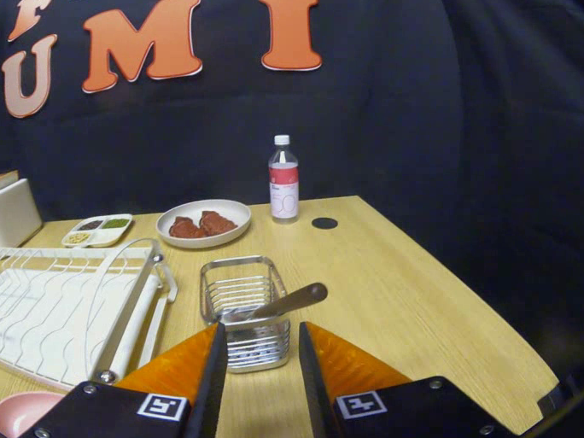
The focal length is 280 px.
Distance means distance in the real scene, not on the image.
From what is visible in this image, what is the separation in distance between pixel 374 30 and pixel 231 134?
1.667 feet

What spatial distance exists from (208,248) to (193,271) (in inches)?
2.92

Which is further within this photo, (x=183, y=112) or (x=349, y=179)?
(x=349, y=179)

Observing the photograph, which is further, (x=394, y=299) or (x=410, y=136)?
(x=410, y=136)

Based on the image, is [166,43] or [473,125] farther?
[473,125]

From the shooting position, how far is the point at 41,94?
473 millimetres

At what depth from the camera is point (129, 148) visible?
604 millimetres

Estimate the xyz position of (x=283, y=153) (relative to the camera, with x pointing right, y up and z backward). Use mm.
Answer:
(-15, 140, -509)

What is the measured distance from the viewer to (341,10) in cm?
51.8

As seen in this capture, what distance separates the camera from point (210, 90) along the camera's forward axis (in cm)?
57.7

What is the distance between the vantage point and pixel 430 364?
22.5cm

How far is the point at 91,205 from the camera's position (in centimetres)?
64.9

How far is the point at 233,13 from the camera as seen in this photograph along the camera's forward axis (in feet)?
1.612

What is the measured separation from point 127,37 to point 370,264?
0.803 m

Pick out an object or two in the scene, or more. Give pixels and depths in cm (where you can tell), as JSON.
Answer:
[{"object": "small metal wire basket", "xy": [245, 310]}, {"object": "pink plate", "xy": [21, 412]}, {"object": "white toaster", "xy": [1, 214]}, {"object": "white wire dish rack", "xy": [47, 308]}, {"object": "wooden table", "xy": [388, 304], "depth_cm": 31.7}, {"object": "water bottle", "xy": [283, 180]}]

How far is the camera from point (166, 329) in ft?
0.914

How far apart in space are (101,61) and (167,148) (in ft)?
1.156

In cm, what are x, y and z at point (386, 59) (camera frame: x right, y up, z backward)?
(26.2, 47.1, -58.8)
